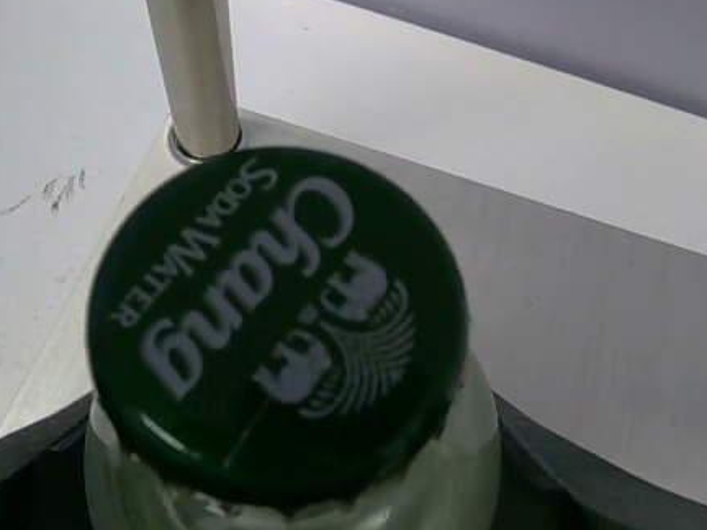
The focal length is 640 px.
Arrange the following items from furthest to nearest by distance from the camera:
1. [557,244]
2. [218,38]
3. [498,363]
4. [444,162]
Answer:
[444,162] → [557,244] → [498,363] → [218,38]

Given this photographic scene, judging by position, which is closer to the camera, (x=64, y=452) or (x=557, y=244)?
(x=64, y=452)

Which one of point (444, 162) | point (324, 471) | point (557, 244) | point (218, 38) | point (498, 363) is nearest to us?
point (324, 471)

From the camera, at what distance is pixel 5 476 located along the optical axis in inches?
3.03

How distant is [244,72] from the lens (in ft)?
1.130

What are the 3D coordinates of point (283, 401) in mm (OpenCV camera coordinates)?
(-8, 15, 70)

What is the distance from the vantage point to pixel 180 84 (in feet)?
0.685

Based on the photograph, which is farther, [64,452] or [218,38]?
[218,38]

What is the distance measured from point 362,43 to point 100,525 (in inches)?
12.55

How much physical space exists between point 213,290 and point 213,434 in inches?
0.67

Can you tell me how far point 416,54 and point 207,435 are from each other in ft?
1.072

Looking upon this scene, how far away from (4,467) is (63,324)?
0.138 meters

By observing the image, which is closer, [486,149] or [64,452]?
[64,452]

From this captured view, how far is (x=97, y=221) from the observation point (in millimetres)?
297

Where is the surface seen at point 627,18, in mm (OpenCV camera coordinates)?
(137, -123, 331)

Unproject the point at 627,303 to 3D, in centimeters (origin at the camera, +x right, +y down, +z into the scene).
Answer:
(10.0, 1.4, 23.5)

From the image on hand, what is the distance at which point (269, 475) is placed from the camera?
6.7 cm

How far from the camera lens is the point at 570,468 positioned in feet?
0.281

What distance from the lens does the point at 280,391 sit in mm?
71

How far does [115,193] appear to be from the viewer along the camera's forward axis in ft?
0.999

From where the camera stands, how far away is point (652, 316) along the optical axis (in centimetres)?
23.4

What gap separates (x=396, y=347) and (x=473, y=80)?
310mm

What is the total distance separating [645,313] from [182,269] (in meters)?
0.203
